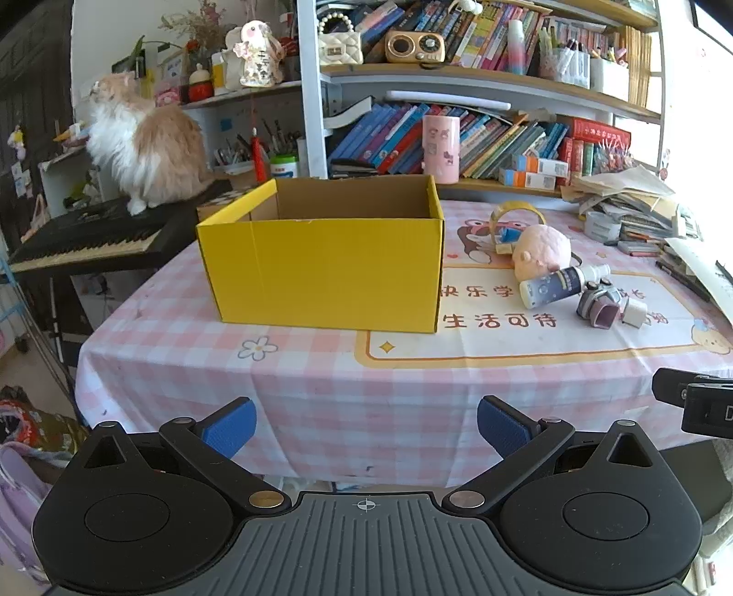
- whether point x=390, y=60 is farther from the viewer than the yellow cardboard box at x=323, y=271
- Yes
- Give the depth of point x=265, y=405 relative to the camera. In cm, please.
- About 32.3 cm
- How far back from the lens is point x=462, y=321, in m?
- About 0.358 m
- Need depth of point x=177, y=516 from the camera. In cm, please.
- About 4.9 cm
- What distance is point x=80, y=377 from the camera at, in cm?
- About 34.0 cm
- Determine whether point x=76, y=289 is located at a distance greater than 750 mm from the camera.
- Yes
